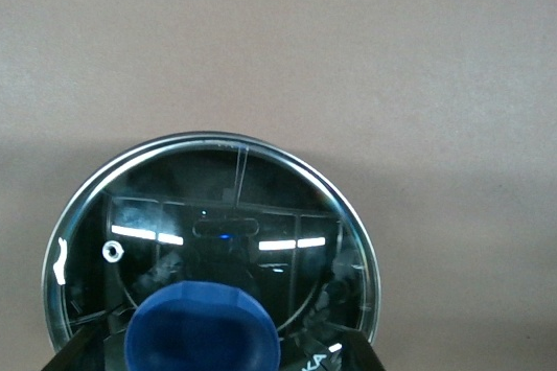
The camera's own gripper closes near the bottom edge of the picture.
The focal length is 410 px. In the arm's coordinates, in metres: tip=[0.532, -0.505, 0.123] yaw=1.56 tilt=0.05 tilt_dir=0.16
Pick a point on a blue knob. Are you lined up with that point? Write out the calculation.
Blue knob: at (202, 347)
Spot straight below the gripper: (223, 353)
Gap right in the picture ~ -0.008 m
Gap up in the picture ~ 0.004 m
Picture right, in the arm's axes = (cos(yaw), sin(yaw)) = (cos(1.56), sin(1.56)) = (0.011, 1.000)
Picture up, in the arm's axes = (-sin(yaw), cos(yaw)) = (-1.000, 0.011)
Move = gap right * picture right + gap up * picture up = -0.008 * (0.011, 1.000) + 0.004 * (-1.000, 0.011) = (-0.004, -0.008) m
Goal = tip + move = (0.532, -0.505) + (-0.004, -0.008) = (0.528, -0.513) m
Length of the move = sqrt((-0.004)**2 + (-0.008)**2) = 0.009 m
Lined up (within 0.02 m)? 0.009 < 0.02, so yes
